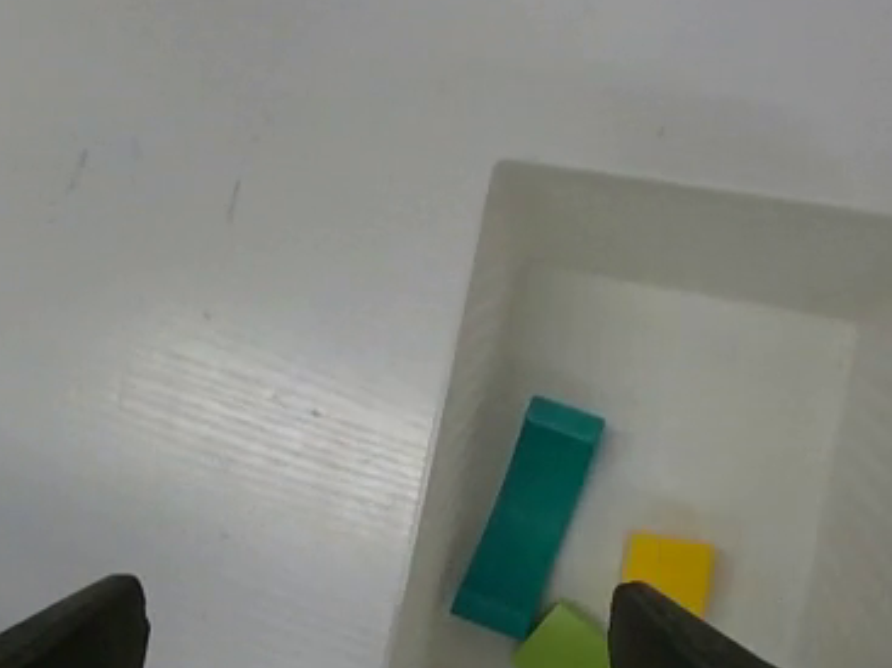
Which way should the smaller yellow block located at (x=672, y=564) slide to reach the nearer side edge of the photo, left or right? Return JSON. Answer: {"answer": "right"}
Which of the gripper's sides, left or right, faces away from the smaller yellow block located at (x=672, y=564) from the wrist camera's view? Return JSON. Answer: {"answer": "left"}
